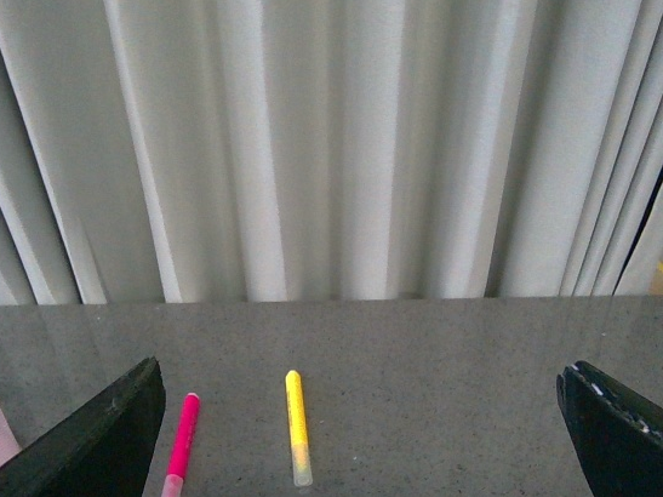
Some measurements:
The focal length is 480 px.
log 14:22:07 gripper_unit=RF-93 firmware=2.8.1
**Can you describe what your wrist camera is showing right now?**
I see a dark grey surface with a bright pink stick and a yellow stick with a pale end lying on it. Behind the surface hangs a pale grey curtain with vertical folds. Two black gripper fingers reach in from the left and right edges, and a bit of something pale pink shows at the far left.

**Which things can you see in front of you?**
I can see a pink stick, a yellow stick with a pale end, a dark grey surface, a pale curtain, my two black gripper fingers, and partial pink and yellow items at the edges.

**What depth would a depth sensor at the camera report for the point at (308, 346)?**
Depth: 577 millimetres.

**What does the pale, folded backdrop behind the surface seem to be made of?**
Fabric

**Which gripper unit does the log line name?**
The log line names gripper unit RF-93.

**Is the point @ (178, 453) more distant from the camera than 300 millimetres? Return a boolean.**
true

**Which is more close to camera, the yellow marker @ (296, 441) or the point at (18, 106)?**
I'd say the yellow marker @ (296, 441).

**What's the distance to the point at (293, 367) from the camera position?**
That's 539 millimetres.

